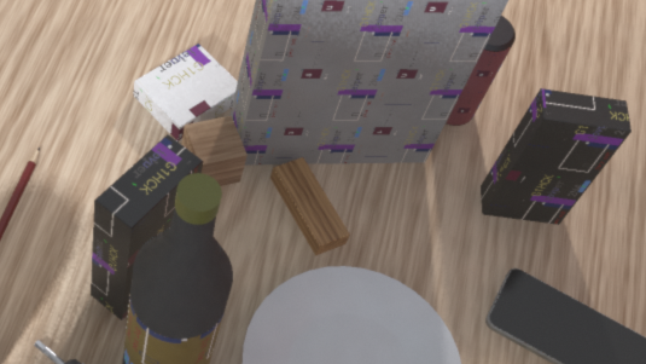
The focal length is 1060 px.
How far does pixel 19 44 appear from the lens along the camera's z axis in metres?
1.107

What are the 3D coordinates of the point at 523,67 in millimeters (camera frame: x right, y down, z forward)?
(229, -131, 1234)

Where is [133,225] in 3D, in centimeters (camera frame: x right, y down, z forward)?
(-14.9, 3.4, 82.4)

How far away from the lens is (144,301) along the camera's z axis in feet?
2.539

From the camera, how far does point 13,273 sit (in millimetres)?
964

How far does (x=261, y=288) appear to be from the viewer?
1.009 metres

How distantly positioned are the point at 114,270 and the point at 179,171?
0.362ft

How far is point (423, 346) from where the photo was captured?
3.282 feet

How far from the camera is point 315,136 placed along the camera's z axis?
105.6 centimetres

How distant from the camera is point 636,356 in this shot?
104.5 cm

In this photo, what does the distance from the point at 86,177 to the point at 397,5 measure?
1.164ft

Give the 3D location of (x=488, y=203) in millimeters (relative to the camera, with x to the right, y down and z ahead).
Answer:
(168, 22, 1093)

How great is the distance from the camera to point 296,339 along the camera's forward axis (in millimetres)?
984

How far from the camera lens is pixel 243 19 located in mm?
1188

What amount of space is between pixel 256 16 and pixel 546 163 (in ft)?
1.025
